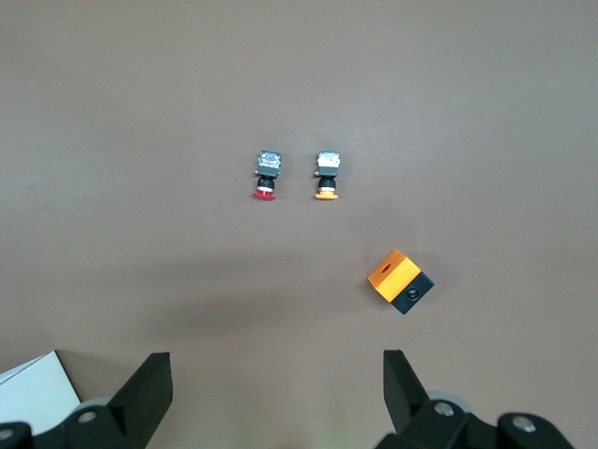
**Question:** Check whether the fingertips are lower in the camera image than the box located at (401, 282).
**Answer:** Yes.

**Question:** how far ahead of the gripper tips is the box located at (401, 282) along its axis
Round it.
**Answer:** Estimated 40cm.

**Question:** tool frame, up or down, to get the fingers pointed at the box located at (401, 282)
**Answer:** Move the gripper down.

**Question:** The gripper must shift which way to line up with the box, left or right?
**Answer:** Hmm, right.

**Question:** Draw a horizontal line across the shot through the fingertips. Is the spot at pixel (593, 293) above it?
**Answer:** Yes.

